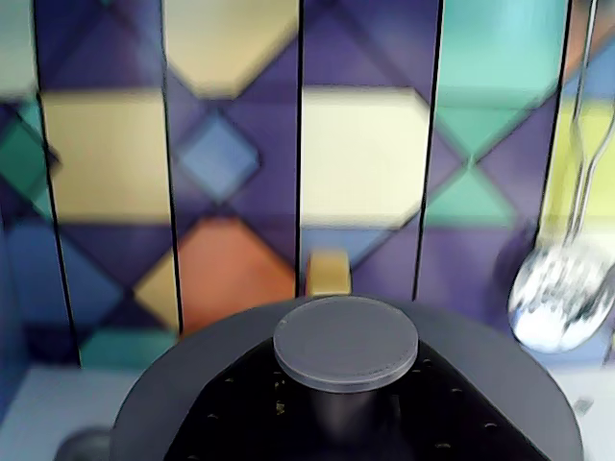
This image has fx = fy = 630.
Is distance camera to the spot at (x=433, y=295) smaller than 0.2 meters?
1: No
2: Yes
1
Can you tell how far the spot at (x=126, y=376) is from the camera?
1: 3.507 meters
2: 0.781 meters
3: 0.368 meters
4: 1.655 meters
3
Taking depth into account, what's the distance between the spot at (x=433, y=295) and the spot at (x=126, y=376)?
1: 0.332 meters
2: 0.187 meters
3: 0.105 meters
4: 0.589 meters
2
